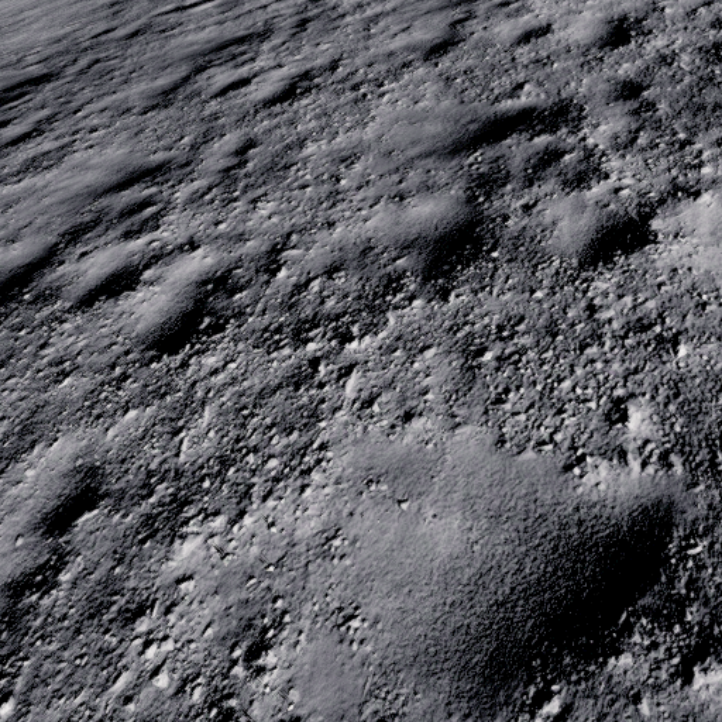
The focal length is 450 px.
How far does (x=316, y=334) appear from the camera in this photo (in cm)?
320

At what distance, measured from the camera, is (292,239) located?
13.0ft

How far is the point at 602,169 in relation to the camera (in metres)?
3.67

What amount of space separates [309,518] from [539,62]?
5.60 m

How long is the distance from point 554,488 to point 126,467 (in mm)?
2482

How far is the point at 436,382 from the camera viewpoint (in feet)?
9.03

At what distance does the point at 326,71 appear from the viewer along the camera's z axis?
20.4 ft

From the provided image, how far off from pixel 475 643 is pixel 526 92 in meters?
5.14

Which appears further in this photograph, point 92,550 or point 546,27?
point 546,27

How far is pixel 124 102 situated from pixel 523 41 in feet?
19.1

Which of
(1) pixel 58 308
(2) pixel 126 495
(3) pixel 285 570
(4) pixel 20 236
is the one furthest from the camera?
(4) pixel 20 236

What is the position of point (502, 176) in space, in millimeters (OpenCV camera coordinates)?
(1255, -1628, 3900)

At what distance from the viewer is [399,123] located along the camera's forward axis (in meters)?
4.89

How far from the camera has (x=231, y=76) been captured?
675cm

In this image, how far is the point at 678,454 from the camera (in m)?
2.20

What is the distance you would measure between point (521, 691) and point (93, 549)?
7.38ft

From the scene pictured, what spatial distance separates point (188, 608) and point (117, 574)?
1.55ft

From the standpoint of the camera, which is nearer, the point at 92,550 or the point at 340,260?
the point at 92,550

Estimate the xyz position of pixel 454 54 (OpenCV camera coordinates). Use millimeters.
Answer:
(1222, -3977, 5717)

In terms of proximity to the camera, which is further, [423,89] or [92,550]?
[423,89]

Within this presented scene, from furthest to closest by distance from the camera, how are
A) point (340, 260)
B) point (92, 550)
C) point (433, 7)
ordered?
point (433, 7), point (340, 260), point (92, 550)

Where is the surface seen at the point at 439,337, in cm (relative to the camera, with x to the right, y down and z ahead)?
(52, -16, 296)

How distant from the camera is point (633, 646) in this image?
1806 millimetres
